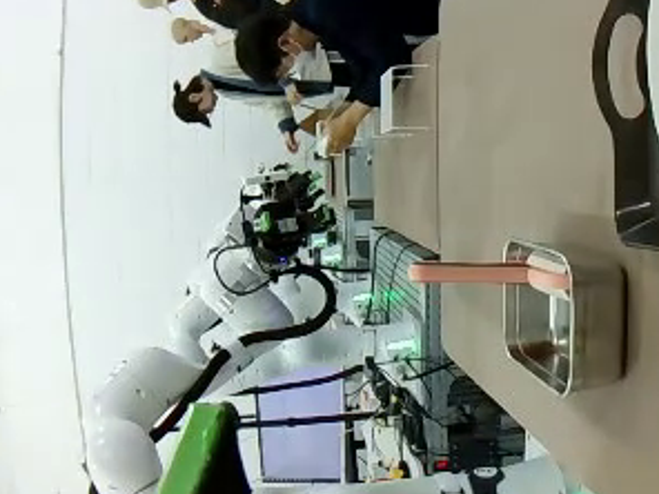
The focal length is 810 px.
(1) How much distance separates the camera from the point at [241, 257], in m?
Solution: About 1.34 m.
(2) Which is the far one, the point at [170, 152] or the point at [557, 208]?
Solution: The point at [170, 152].
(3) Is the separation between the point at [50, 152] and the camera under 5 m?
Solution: Yep.
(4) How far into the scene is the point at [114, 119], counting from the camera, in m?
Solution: About 4.27 m.
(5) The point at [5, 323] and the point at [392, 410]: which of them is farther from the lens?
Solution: The point at [5, 323].
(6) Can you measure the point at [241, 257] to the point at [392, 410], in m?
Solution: About 1.36 m.
